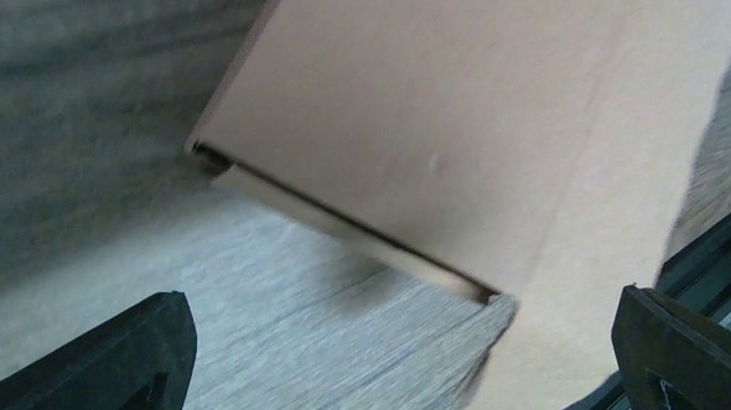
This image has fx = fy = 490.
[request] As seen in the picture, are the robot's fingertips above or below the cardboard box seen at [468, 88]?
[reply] below
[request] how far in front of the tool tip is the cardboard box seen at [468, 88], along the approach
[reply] about 50 millimetres
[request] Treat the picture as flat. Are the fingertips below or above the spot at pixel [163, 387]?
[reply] above
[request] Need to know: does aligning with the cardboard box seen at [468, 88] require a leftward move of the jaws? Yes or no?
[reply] no
